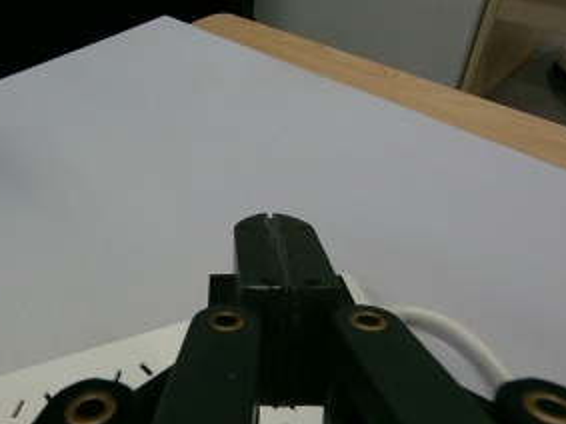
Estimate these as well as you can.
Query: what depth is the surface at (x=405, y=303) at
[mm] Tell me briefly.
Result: The z-distance from the camera to the surface at (x=405, y=303) is 250 mm.
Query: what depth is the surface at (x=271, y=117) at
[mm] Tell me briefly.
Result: The z-distance from the camera to the surface at (x=271, y=117) is 388 mm.
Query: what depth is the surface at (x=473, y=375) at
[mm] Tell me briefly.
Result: The z-distance from the camera to the surface at (x=473, y=375) is 221 mm.
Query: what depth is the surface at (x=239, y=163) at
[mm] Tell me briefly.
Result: The z-distance from the camera to the surface at (x=239, y=163) is 340 mm.
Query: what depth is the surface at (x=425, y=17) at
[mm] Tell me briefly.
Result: The z-distance from the camera to the surface at (x=425, y=17) is 1356 mm.
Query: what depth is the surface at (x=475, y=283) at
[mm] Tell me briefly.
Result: The z-distance from the camera to the surface at (x=475, y=283) is 262 mm.
